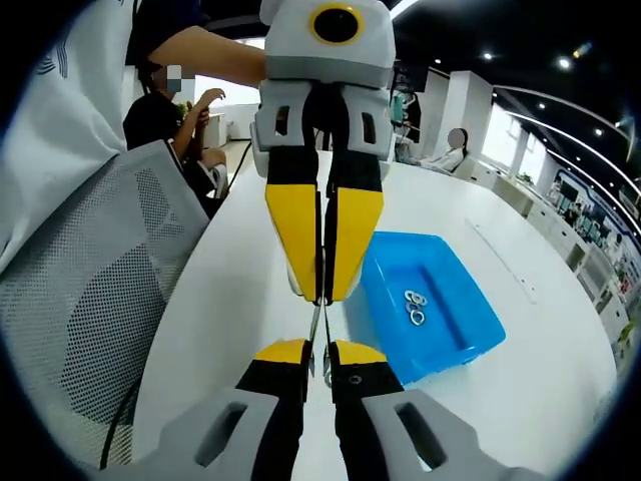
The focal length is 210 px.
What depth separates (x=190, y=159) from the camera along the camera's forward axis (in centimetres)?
81.4

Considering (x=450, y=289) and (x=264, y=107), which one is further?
(x=450, y=289)

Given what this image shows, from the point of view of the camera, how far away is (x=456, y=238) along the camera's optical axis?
377 millimetres

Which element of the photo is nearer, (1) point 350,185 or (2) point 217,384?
(1) point 350,185

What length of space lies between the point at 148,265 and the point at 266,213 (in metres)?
0.211

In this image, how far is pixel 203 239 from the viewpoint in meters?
0.276

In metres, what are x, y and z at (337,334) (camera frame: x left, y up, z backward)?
(-0.013, -0.086, -0.192)

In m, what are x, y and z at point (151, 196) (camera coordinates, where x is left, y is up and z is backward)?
(0.238, 0.067, -0.217)

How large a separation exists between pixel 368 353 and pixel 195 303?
189mm

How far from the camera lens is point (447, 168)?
1.869 metres

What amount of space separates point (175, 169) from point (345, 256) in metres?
0.304

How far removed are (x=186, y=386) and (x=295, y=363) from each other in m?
0.132

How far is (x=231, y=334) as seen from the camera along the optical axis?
17.4 cm

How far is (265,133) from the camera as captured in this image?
0.091 metres

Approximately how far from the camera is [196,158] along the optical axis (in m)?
0.842

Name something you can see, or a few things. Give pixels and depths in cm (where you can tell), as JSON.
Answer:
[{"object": "container", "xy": [471, 336], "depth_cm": 17.6}, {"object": "mesh chair", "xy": [101, 302]}]

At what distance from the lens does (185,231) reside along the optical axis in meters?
0.279

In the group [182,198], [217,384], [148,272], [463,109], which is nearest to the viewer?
[217,384]
